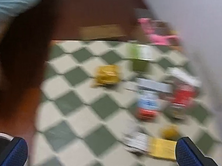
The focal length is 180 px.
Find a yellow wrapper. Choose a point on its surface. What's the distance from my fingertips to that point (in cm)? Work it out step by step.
Where the fingertips would meet: at (100, 132), depth ~ 13.1 cm
Yellow wrapper: at (108, 75), depth ~ 54.4 cm
Ahead = object depth - fingertip depth = 54.4 - 13.1 = 41.3 cm
Right of the fingertips ~ 2.3 cm
Down from the fingertips ~ -6.7 cm
Straight-line distance = sqrt(ahead**2 + right**2 + down**2) = sqrt(41.3**2 + 2.3**2 + (-6.7)**2) = 41.9 cm
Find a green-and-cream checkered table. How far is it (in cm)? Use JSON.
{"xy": [70, 98], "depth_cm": 52.9}
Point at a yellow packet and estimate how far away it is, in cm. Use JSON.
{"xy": [164, 149], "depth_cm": 43.5}
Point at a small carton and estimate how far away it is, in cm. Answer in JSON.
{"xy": [147, 104], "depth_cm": 49.9}
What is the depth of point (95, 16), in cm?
163.4
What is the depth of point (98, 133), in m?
0.47
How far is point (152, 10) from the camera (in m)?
1.64
